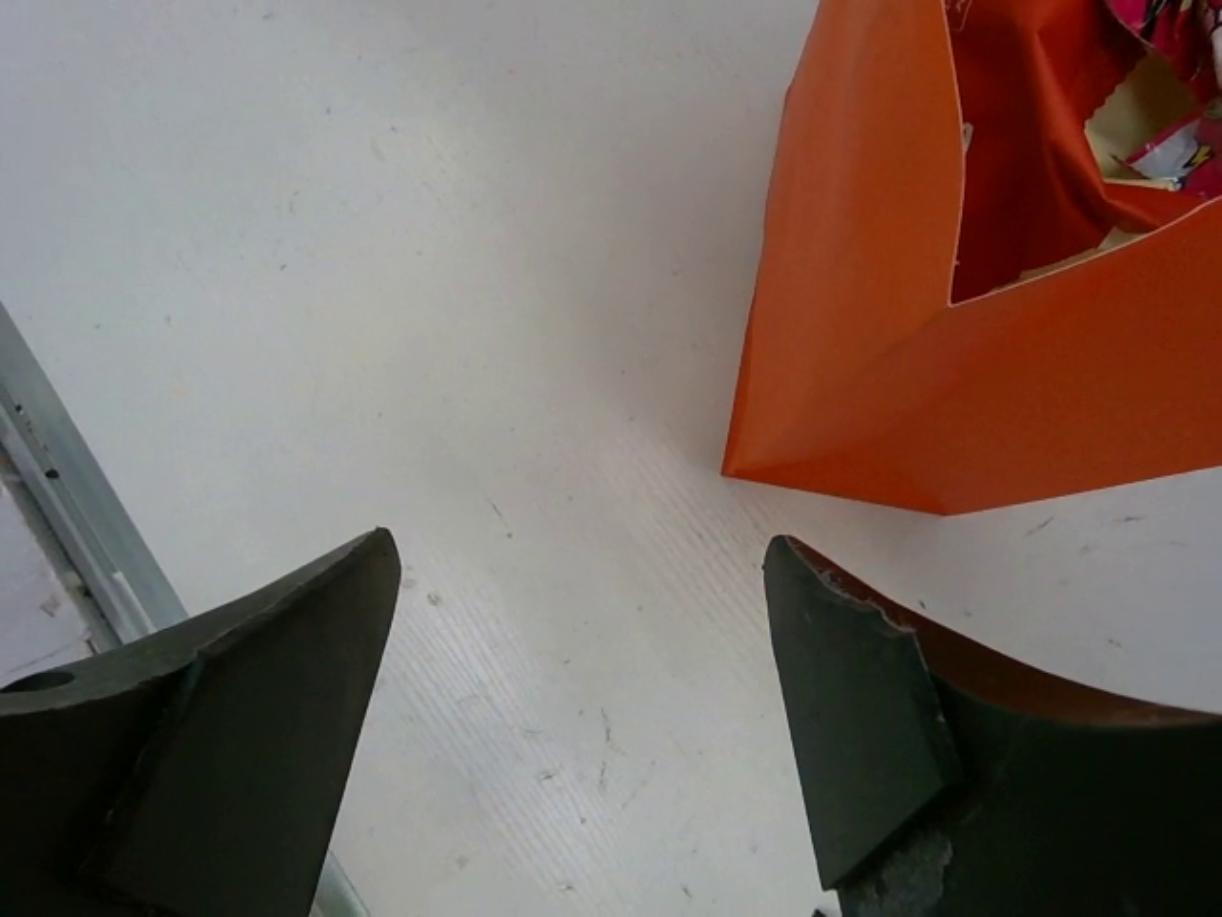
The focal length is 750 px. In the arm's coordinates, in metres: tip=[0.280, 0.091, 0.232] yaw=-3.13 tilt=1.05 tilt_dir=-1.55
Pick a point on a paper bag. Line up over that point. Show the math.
Paper bag: at (913, 377)
Spot straight below the gripper: (604, 574)
Offset right in the picture ≈ 0.067 m
Offset up in the picture ≈ 0.035 m
Picture right, in the arm's axes = (cos(yaw), sin(yaw)) = (cos(-3.13), sin(-3.13)) = (-1.000, -0.012)
Picture up, in the arm's axes = (-sin(yaw), cos(yaw)) = (0.012, -1.000)
Move = offset right × picture right + offset up × picture up = 0.067 × (-1.000, -0.012) + 0.035 × (0.012, -1.000) = (-0.067, -0.036) m
Goal = tip + move = (0.280, 0.091) + (-0.067, -0.036) = (0.213, 0.055) m
Distance to move = √((-0.067)² + (-0.036)²) = 0.076 m
Lined up to begin with (within 0.02 m)? 0.076 ≥ 0.02, so no
